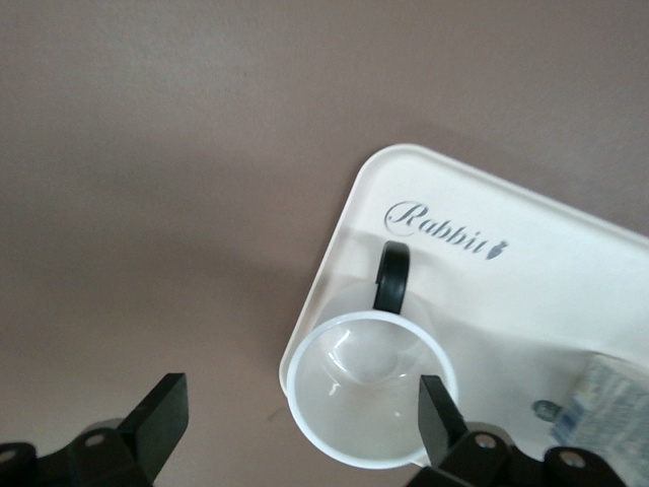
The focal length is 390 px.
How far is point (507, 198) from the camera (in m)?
0.269
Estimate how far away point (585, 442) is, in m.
0.249
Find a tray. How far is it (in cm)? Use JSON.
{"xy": [532, 286], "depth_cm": 27.7}
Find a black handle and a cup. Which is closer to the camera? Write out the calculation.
Black handle: pixel (395, 259), depth ≈ 22.2 cm
Cup: pixel (357, 369), depth ≈ 30.5 cm
Compare the depths: 22.2 < 30.5
Closer: black handle
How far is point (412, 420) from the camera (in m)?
0.251
